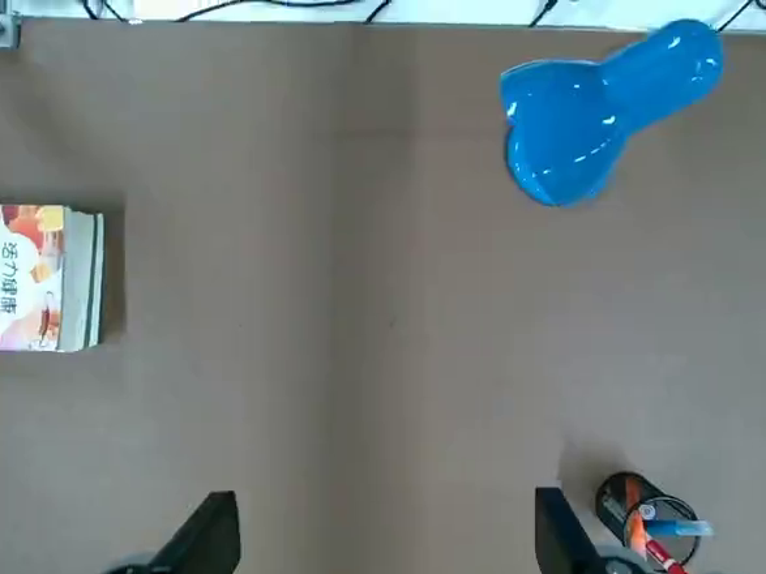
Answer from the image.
Input: How far must the jaws travel forward to reach the level of the blue lamp?
Output: Looks like 20.2 centimeters.
Input: sideways move needed to align with the blue lamp?
Output: Approximately 11.0 centimeters right.
Input: wrist view, fingers at the blue lamp, up or down?
Output: I'd say up.
